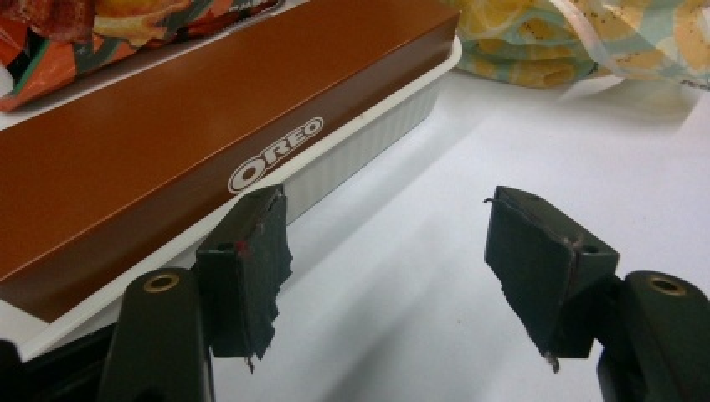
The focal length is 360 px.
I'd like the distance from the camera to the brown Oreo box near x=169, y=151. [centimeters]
10 cm
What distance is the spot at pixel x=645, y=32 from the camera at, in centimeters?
17 cm
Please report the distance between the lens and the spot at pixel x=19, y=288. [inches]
3 in
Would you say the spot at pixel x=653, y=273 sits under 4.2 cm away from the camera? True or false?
false
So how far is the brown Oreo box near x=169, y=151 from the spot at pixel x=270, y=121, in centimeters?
3 cm
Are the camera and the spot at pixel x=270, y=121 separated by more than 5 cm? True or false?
true
